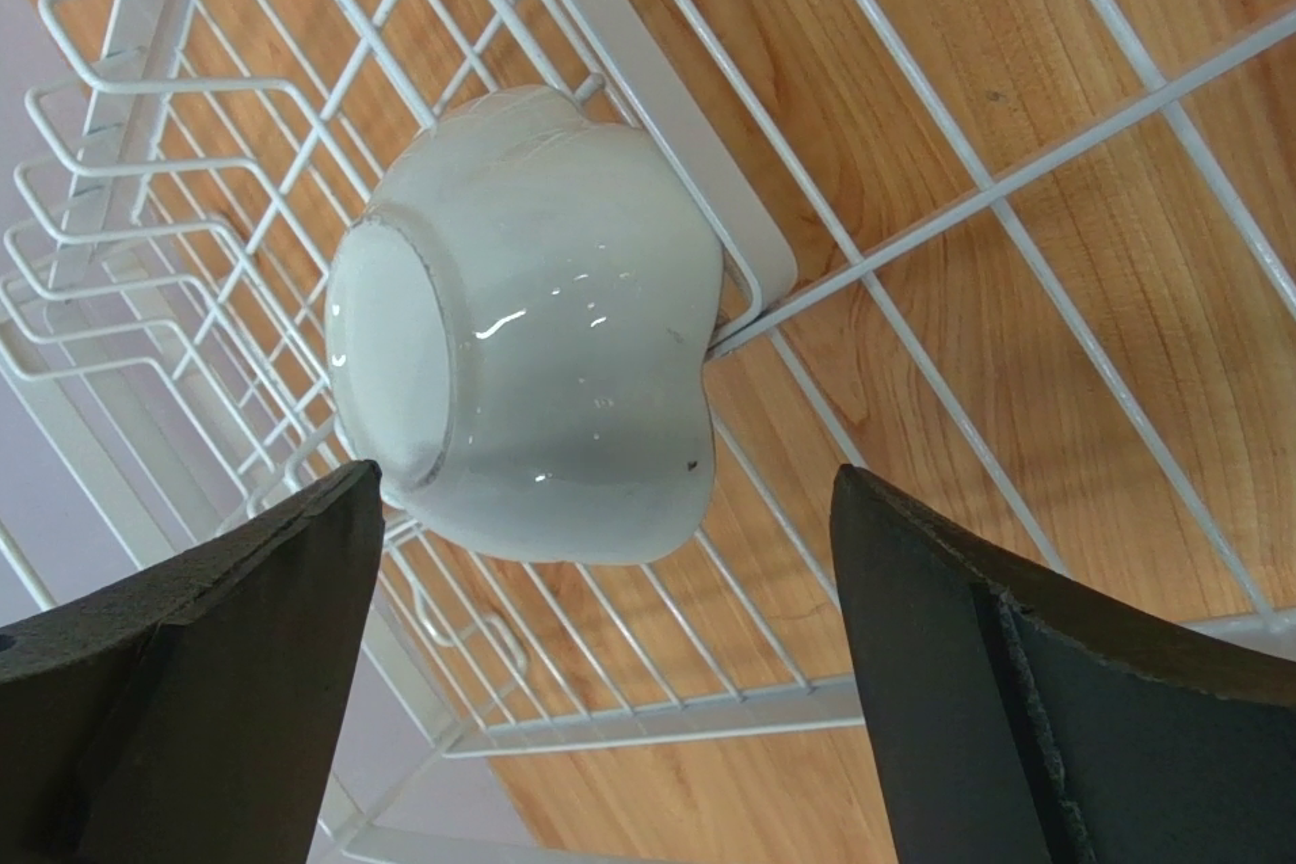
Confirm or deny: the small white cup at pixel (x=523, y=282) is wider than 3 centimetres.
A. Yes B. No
A.

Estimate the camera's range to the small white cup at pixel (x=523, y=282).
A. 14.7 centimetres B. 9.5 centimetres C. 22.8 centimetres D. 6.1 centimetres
A.

